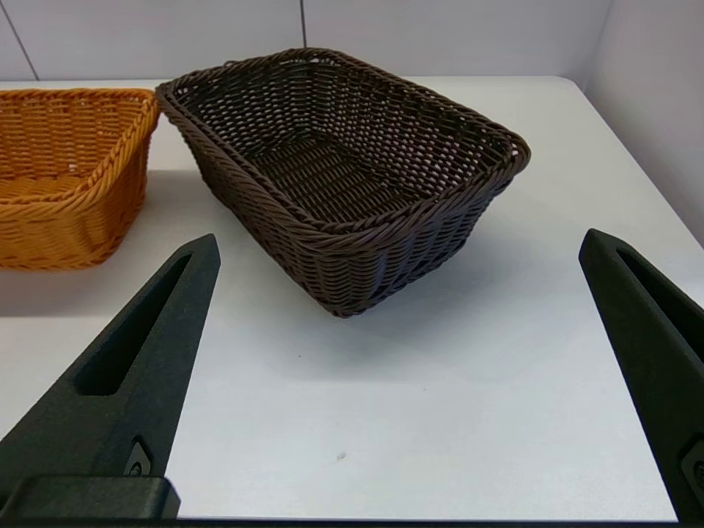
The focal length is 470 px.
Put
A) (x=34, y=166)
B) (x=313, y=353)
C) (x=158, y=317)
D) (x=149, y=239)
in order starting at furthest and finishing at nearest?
1. (x=34, y=166)
2. (x=149, y=239)
3. (x=313, y=353)
4. (x=158, y=317)

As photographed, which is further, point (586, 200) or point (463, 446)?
point (586, 200)

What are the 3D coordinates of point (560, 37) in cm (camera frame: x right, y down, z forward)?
(27.3, -29.6, 61.5)

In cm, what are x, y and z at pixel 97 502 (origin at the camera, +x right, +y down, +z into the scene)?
(-3.2, 3.0, 5.9)

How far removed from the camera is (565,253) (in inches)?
14.55

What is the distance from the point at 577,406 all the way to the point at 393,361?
0.361 feet

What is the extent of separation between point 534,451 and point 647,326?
187 mm

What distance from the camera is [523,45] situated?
0.623 metres

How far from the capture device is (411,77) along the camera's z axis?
0.653m

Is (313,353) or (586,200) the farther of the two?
(586,200)

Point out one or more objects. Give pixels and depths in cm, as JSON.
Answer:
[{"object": "orange-tan basket", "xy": [9, 177], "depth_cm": 48.3}, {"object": "dark brown basket", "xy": [347, 169], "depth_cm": 45.8}]

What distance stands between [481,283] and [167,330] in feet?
0.949

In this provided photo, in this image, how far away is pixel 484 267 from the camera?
14.24 inches

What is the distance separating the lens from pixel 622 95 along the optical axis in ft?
1.837

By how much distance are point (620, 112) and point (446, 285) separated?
0.384m

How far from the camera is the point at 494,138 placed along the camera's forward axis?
340 mm

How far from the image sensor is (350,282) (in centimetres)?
29.5

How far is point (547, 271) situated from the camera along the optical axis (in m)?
0.355
